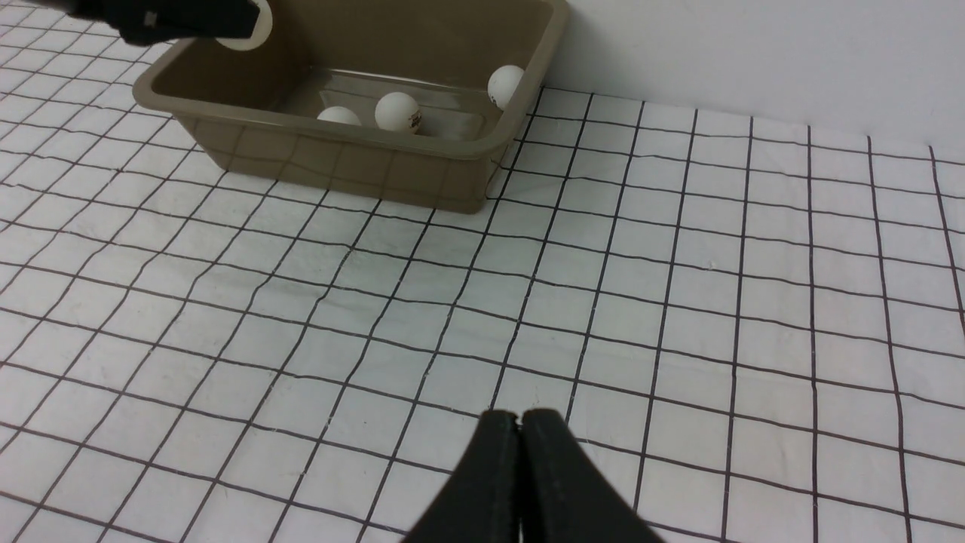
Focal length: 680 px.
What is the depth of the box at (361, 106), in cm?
52.3
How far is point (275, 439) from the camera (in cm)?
42.1
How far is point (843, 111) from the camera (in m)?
0.578
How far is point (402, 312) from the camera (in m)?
0.483
